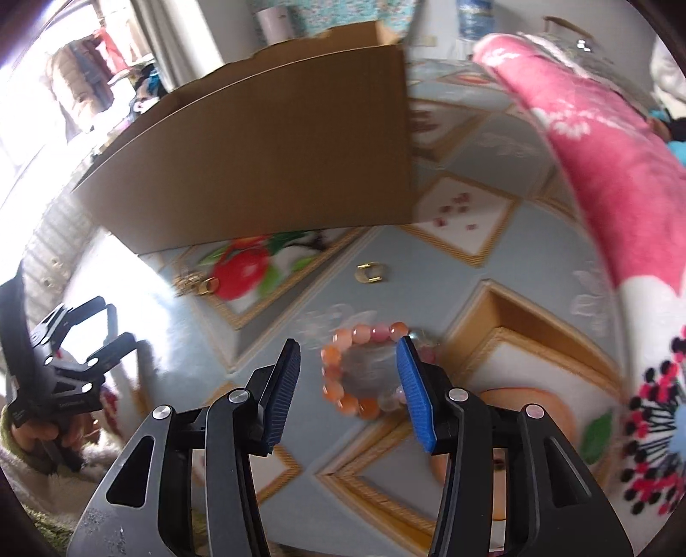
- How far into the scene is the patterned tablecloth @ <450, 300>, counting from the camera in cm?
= 12.0
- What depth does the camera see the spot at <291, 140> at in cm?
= 11.4
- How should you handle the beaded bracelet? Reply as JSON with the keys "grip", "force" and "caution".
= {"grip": "pinch a section of the beads between the fingertips", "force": "gentle", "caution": "lift it slowly and avoid pulling hard, as the string could snap and scatter the beads"}
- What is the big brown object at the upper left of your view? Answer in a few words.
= A cardboard box
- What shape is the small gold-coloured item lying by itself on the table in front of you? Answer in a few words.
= Roughly a small ring
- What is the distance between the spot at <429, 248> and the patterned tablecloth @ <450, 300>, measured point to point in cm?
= 3.3
